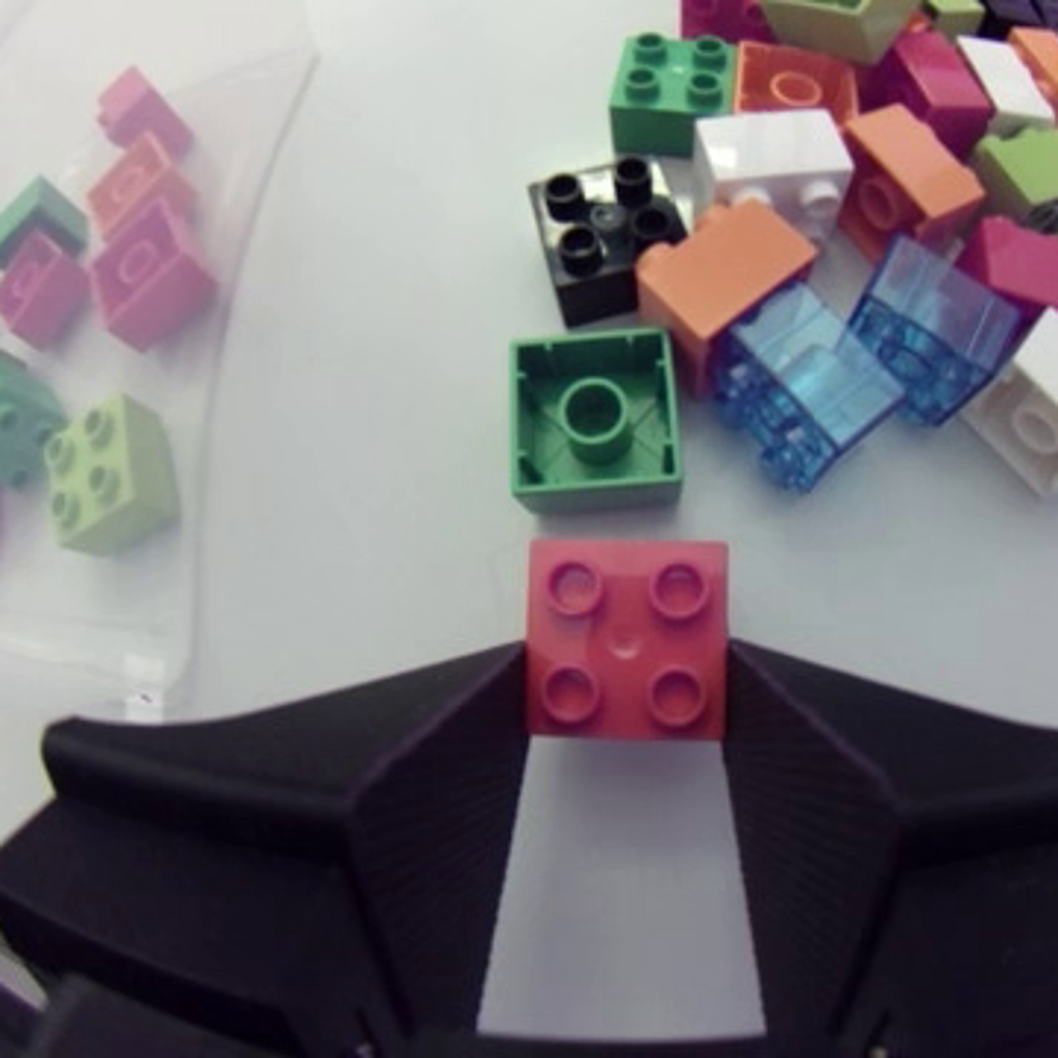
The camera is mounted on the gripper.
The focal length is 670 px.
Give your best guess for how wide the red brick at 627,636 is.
about 0.032 m

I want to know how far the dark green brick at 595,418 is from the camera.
about 0.134 m

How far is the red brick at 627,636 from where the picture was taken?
about 0.106 m

